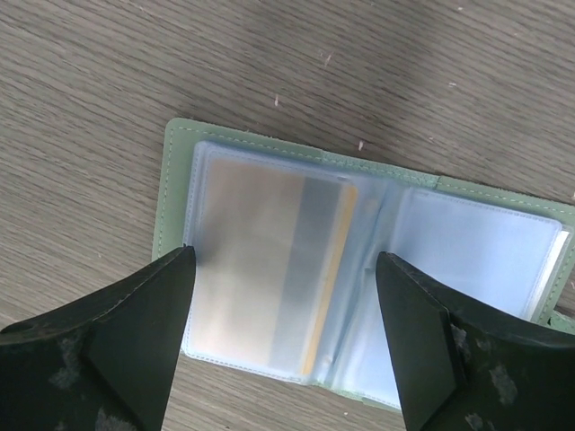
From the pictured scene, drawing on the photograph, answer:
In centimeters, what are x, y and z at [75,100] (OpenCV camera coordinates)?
(-8.2, -4.5, 15.0)

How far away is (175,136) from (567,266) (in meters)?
0.157

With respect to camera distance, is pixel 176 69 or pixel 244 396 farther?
pixel 244 396

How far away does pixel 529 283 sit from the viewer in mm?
148

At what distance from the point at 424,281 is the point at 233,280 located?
0.264 feet

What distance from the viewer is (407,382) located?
11.2 cm

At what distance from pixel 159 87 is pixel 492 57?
0.386 ft

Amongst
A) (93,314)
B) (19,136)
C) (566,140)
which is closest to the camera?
(93,314)

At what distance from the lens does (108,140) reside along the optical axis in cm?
15.4

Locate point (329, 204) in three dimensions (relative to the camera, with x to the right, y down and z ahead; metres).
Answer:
(0.016, -0.004, 0.147)

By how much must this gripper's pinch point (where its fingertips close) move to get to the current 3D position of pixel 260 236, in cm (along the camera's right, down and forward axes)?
(-0.9, -0.9, 0.5)

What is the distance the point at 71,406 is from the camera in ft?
0.226

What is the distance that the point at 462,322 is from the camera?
0.261 feet

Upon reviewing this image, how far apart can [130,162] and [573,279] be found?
0.590ft

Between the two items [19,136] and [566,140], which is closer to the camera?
[566,140]

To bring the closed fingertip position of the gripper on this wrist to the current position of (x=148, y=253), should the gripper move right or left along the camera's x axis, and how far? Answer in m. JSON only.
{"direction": "left", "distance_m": 0.057}

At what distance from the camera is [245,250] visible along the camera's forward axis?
156 mm

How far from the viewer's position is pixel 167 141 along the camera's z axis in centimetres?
15.1

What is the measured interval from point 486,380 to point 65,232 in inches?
6.61

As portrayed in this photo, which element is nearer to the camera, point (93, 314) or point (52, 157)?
point (93, 314)

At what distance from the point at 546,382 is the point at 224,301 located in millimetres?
128

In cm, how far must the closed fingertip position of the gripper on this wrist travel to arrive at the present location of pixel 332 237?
2.2

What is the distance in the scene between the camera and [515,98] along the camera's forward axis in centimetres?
13.2

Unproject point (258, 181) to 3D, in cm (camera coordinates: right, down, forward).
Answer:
(-1.1, -1.3, 14.8)

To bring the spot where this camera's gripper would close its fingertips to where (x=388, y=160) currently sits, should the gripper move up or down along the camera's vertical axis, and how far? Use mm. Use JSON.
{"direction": "up", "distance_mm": 38}

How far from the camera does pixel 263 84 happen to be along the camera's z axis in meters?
0.140

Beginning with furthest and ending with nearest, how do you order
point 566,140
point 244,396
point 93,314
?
point 244,396 > point 566,140 > point 93,314
